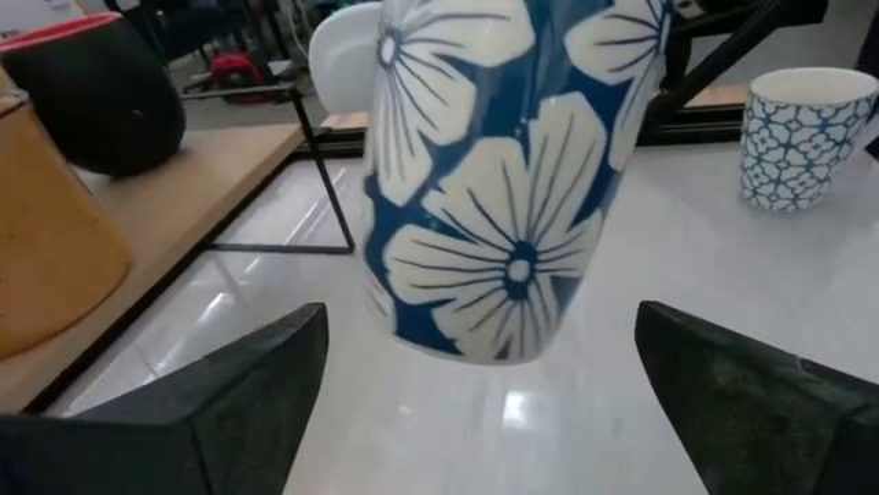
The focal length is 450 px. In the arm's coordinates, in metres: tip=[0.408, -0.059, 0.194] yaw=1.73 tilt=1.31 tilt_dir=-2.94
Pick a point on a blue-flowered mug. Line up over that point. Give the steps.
Blue-flowered mug: at (811, 103)
Going straight down, the gripper lands: below the picture
Error right in the picture ≈ 0.265 m
Error up in the picture ≈ 0.264 m
Picture right, in the arm's axes = (cos(yaw), sin(yaw)) = (cos(1.73), sin(1.73)) = (-0.159, 0.987)
Picture up, in the arm's axes = (-sin(yaw), cos(yaw)) = (-0.987, -0.159)
Move = error right × picture right + error up × picture up = 0.265 × (-0.159, 0.987) + 0.264 × (-0.987, -0.159) = (-0.303, 0.220) m
Target = tip + move = (0.408, -0.059) + (-0.303, 0.220) = (0.105, 0.161) m
Distance to move = √((-0.303)² + 0.220²) = 0.374 m
Lined up already (within 0.02 m)? 0.374 ≥ 0.02, so no
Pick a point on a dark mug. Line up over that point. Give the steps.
Dark mug: at (84, 63)
Going straight down, the gripper lands: below the picture
Error right in the picture ≈ -0.262 m
Error up in the picture ≈ 0.255 m
Picture right, in the arm's axes = (cos(yaw), sin(yaw)) = (cos(1.73), sin(1.73)) = (-0.159, 0.987)
Picture up, in the arm's axes = (-sin(yaw), cos(yaw)) = (-0.987, -0.159)
Move = error right × picture right + error up × picture up = -0.262 × (-0.159, 0.987) + 0.255 × (-0.987, -0.159) = (-0.210, -0.299) m
Target = tip + move = (0.408, -0.059) + (-0.210, -0.299) = (0.198, -0.358) m
Distance to move = √((-0.210)² + (-0.299)²) = 0.365 m
Lined up already (within 0.02 m)? 0.365 ≥ 0.02, so no
